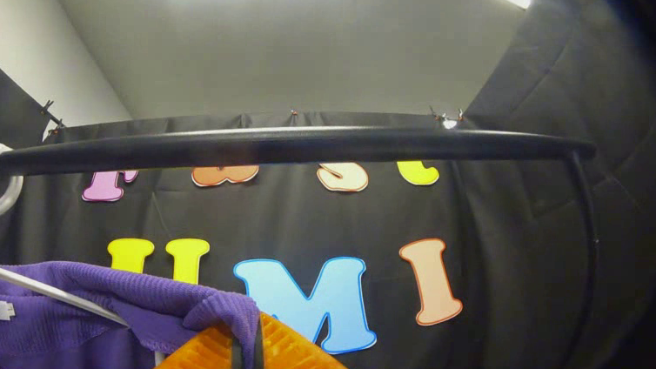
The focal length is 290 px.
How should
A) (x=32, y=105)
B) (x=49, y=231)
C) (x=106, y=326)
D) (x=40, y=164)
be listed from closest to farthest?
(x=40, y=164) → (x=106, y=326) → (x=49, y=231) → (x=32, y=105)

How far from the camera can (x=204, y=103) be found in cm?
224.6

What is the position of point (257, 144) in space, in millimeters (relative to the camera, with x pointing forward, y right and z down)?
(108, -28, -18)

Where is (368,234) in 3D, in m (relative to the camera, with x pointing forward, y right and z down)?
(0.825, 0.126, 0.166)

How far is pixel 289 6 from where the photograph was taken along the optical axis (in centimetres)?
150.5

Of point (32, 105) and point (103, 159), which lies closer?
point (103, 159)

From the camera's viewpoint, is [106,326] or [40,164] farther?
[106,326]

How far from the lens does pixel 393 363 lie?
60.0cm

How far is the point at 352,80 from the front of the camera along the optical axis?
7.489 feet

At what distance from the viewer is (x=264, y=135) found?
0.109 meters

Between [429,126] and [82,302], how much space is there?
4.273 feet

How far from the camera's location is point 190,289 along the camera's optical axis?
0.123 meters

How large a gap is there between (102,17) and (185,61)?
78.9cm

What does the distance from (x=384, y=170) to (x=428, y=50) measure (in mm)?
1739

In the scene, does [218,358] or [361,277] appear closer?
[218,358]

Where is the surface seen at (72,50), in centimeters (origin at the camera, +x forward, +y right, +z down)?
(107.1, -161.3, -107.7)

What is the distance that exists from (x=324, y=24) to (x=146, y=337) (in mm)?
2111

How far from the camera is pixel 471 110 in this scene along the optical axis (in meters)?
0.972

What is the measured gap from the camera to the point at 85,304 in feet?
0.348

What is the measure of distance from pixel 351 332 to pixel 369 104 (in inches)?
94.10

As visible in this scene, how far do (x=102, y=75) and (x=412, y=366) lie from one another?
8.793ft

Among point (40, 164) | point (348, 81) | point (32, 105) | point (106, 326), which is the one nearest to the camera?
point (40, 164)

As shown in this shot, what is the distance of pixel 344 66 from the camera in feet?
6.970
